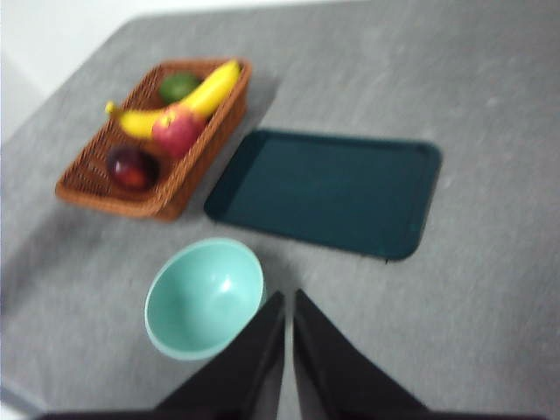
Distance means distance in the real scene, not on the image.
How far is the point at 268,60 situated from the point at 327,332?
0.653 m

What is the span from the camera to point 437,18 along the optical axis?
0.612 metres

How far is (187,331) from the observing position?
0.388m

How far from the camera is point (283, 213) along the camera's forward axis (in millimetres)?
472

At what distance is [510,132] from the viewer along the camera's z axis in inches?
17.76

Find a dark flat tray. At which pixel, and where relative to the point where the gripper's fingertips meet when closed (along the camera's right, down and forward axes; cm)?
(328, 188), offset (4.9, -5.4, 35.2)

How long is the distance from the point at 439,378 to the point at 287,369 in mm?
132

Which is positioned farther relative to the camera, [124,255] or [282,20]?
[282,20]

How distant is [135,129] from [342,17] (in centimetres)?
40.5

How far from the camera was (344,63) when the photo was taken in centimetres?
61.5

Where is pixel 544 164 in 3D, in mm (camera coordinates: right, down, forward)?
(270, -47, 416)

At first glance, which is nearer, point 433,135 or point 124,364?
point 124,364

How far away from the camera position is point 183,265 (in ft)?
1.309

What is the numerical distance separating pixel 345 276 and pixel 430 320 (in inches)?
3.53

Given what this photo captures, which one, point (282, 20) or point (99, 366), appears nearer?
point (99, 366)

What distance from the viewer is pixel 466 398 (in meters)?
0.313

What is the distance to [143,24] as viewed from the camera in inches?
36.43

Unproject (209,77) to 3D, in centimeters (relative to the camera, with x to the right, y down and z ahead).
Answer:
(-11.3, -19.2, 57.7)
